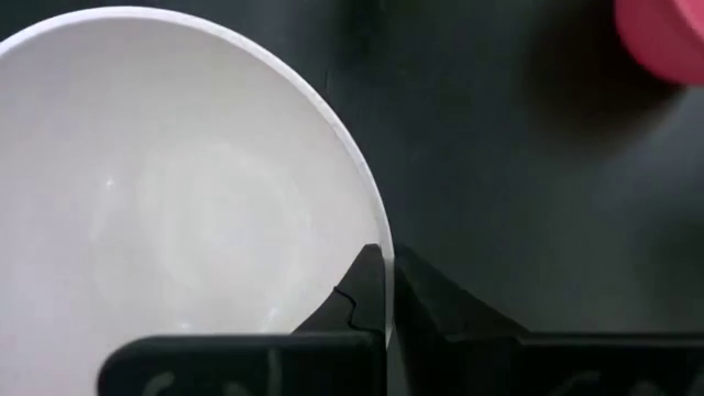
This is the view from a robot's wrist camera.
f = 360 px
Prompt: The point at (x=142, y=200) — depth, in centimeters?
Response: 15.0 centimeters

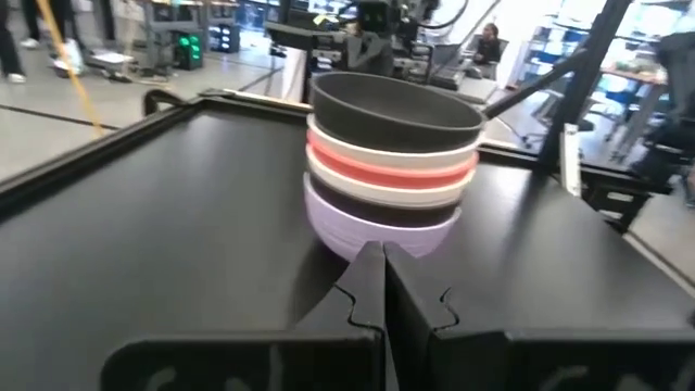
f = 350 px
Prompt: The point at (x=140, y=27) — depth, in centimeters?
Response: 384.0 centimeters

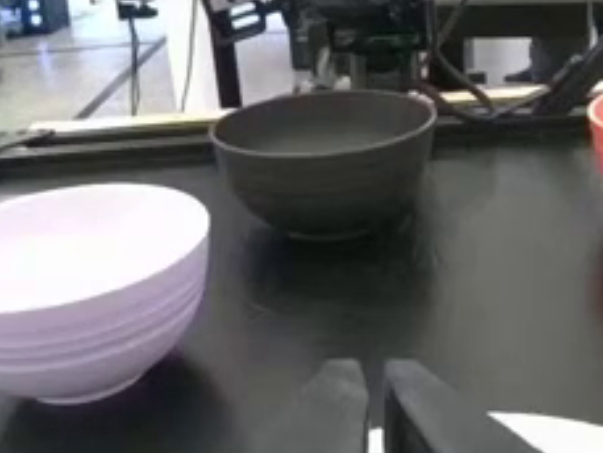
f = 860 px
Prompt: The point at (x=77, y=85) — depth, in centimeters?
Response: 441.9 centimeters

